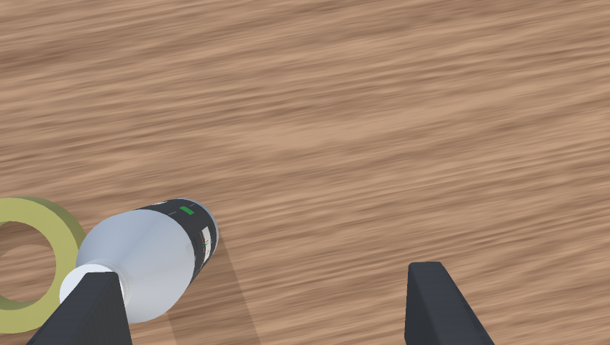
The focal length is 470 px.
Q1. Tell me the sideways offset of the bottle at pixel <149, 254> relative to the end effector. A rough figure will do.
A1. 3 inches left

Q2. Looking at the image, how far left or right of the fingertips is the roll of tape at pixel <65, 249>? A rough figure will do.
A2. 8 inches left

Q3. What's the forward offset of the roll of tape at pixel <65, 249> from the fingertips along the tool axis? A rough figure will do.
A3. 10 inches

